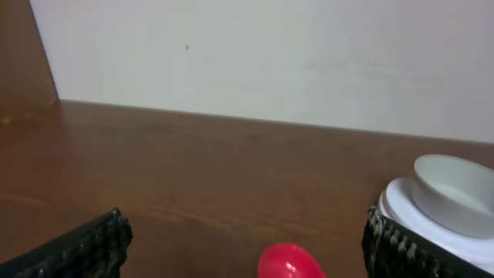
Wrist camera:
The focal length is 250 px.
1. To point the jaws dead-on at the red scoop at pixel x=287, y=262, how much should they move horizontally and vertically in the tool frame?
4.1 centimeters right, then 15.9 centimeters down
2. Please report the left/right offset of the bowl at pixel x=453, y=186 from the gripper.
27.7 centimeters right
3. How far forward of the tool tip is the bowl at pixel x=453, y=186, along the tool axis?
Around 20.3 centimeters
4. Is the gripper going to be short of the red scoop at pixel x=287, y=262 even after moving 5.8 centimeters in the direction it points? True or false?
True
